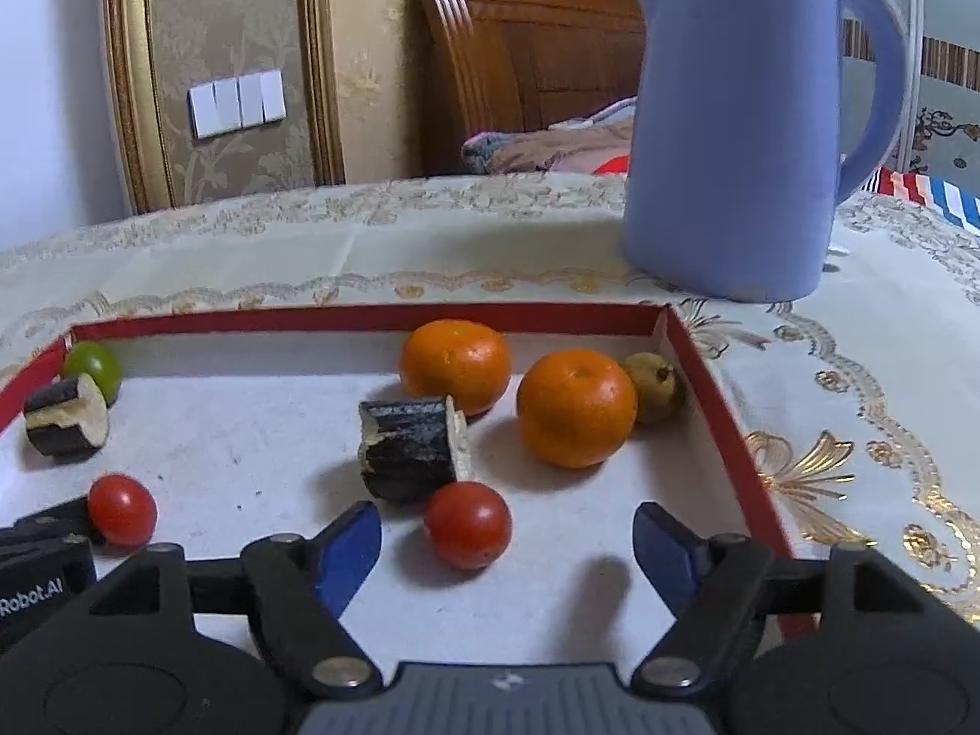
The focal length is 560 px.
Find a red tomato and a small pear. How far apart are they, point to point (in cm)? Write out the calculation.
Red tomato: at (466, 521), depth: about 15.8 cm
Small pear: at (657, 382), depth: about 21.1 cm
Offset in the image plane: about 8.0 cm
Depth offset = 21.1 - 15.8 = 5.3 cm
Total distance = sqrt(offset in the image plane^2 + depth offset^2) = sqrt(8.0^2 + 5.3^2) = 9.6 cm
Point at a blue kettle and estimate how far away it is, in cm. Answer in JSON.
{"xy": [737, 181], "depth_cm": 30.0}
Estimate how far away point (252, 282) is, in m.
0.36
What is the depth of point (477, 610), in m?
0.15
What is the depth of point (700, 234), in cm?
32.4
